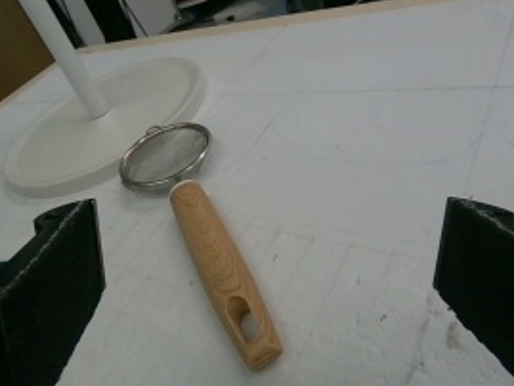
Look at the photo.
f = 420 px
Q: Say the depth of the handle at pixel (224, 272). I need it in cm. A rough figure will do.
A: The camera is 19 centimeters from the handle at pixel (224, 272).
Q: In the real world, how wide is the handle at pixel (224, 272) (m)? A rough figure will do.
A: About 0.02 meters.
